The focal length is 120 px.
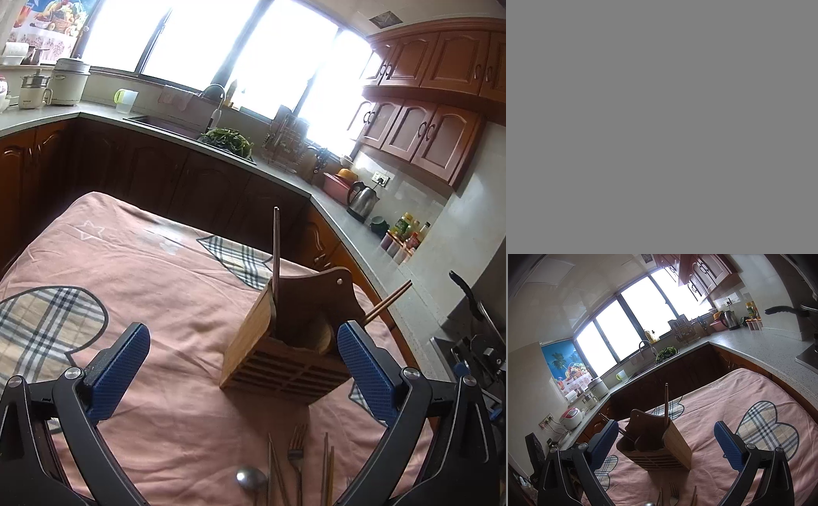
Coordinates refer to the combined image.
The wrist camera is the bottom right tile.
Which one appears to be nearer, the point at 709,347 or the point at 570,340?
the point at 709,347

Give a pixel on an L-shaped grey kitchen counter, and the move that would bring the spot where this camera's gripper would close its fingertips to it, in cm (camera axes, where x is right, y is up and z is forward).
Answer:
(759, 341), offset (54.3, 29.8, 36.0)

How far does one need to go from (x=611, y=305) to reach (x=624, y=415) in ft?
6.443

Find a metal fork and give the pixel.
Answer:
(674, 494)

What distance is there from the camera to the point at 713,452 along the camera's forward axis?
0.254m

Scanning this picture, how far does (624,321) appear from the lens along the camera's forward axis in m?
1.808

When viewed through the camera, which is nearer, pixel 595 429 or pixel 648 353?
pixel 595 429

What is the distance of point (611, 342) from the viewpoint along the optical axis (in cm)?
198.3

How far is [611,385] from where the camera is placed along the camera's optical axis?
6.994 ft

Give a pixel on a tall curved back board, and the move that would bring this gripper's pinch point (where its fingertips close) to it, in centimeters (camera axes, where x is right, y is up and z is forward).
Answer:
(650, 421), offset (-3.6, -4.2, 13.5)

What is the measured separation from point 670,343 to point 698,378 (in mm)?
721

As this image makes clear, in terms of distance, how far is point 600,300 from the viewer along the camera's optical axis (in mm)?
1462

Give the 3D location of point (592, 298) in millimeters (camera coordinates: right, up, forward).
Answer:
(-1165, 1411, 1214)

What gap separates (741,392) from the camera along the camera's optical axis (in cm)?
36.7

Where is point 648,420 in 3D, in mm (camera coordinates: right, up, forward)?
(-38, -77, 265)

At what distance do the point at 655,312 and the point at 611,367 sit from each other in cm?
130.8

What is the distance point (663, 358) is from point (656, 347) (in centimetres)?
36.4

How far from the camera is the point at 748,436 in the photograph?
0.224 meters

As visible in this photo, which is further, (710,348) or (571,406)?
(571,406)

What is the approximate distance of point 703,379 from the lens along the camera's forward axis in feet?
4.375
